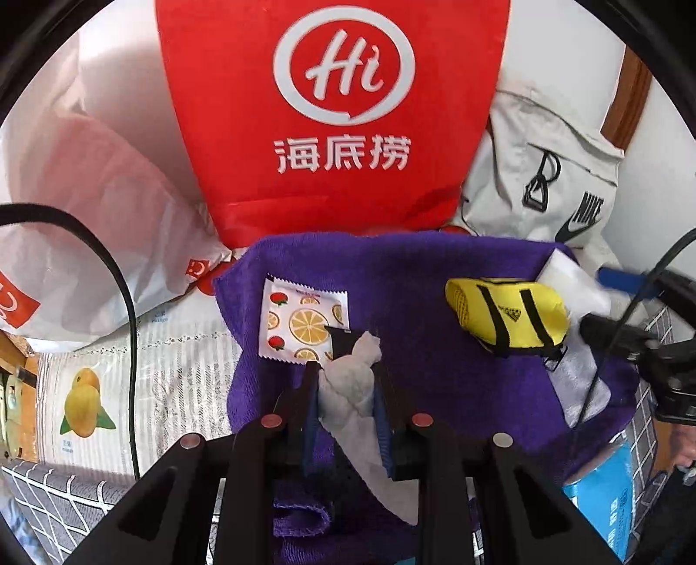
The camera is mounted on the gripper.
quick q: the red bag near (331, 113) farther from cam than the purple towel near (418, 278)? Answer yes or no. no
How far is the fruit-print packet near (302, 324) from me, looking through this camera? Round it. approximately 17 cm
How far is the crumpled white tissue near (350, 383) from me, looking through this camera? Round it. approximately 11 cm
